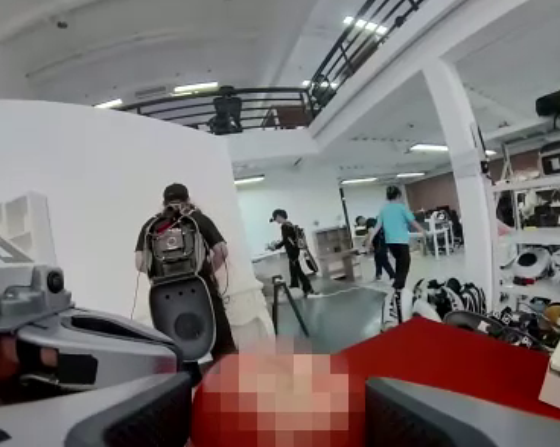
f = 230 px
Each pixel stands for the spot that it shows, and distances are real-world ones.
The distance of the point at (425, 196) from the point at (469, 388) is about 660cm.
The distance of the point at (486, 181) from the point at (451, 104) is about 72cm.
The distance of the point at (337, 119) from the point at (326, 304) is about 275cm.
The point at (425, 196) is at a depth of 574cm.
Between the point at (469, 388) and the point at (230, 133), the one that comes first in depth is the point at (469, 388).
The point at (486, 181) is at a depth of 157cm.
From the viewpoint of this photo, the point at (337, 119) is 332cm away.
